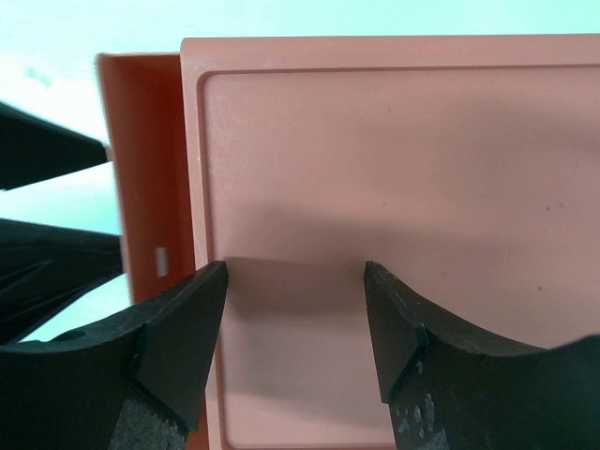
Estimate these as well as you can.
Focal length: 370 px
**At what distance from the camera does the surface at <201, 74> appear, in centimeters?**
Roughly 14 cm from the viewpoint.

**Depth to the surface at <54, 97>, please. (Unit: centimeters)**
That's 34 cm.

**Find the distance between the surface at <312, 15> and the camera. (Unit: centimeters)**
Around 33 cm.

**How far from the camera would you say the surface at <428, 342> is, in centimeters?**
I'd estimate 8 cm.

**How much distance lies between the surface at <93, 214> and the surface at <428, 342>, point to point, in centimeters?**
Around 37 cm, point to point.

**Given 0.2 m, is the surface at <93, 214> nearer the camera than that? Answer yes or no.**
No

